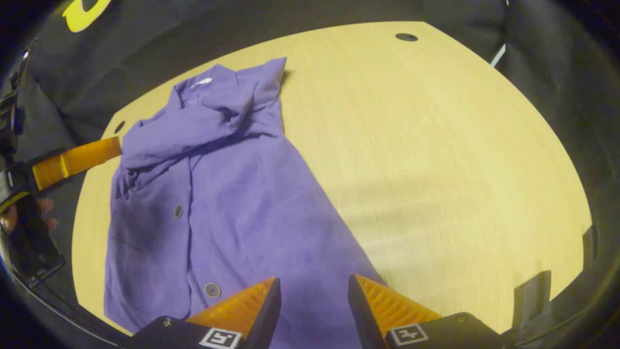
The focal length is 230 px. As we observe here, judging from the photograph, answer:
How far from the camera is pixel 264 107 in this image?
0.294m

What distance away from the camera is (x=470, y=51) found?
30.8 centimetres

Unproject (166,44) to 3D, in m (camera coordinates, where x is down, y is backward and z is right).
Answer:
(-0.436, -0.431, -0.421)

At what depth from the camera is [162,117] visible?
0.387 meters

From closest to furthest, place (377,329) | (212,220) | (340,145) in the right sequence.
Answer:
(377,329), (212,220), (340,145)

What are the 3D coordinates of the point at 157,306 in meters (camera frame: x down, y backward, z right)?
(0.174, -0.165, -0.180)

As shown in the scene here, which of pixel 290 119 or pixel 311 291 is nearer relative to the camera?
pixel 311 291

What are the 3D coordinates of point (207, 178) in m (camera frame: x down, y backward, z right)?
(0.005, -0.262, -0.132)

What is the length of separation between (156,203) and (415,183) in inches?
12.86

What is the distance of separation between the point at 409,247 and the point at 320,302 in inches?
3.68

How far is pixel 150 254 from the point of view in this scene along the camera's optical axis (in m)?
0.209

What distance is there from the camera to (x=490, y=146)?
7.72 inches

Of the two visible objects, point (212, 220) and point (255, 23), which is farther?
point (255, 23)

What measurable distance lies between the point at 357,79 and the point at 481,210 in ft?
0.903

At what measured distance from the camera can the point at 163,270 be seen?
0.632ft

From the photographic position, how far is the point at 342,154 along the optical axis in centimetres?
24.1

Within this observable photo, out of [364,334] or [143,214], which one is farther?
[143,214]

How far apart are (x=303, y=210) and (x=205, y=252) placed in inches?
4.64

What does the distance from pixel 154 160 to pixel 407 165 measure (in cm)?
34.2

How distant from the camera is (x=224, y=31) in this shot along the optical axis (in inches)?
17.78

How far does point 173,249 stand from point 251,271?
0.351 feet

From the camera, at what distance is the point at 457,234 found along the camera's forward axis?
16.2 centimetres

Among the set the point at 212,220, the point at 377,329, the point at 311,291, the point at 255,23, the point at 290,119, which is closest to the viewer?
the point at 377,329
